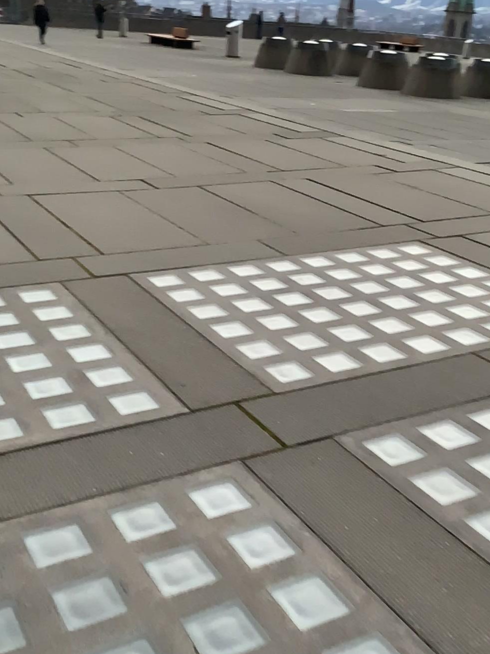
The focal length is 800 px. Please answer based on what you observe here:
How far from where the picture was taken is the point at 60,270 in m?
4.68

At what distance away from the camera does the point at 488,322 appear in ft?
13.9

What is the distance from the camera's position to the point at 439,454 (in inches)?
117

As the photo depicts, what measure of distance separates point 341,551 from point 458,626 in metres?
0.41

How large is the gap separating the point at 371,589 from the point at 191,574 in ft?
1.67

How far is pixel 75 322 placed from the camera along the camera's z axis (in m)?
3.95

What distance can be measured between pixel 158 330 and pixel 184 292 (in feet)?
1.87

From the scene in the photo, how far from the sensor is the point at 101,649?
1.97 meters

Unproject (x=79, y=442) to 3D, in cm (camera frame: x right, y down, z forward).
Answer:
(-60, 42, 291)

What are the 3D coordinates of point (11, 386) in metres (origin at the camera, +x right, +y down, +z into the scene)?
(-0.96, 0.24, 3.29)

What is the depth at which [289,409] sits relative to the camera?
127 inches

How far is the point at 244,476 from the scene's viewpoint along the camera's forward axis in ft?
9.02

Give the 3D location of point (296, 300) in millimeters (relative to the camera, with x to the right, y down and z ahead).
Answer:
(288, -148, 4436)

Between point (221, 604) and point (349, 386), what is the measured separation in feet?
4.87

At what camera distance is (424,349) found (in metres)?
3.88

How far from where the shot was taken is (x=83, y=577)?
2.21 meters
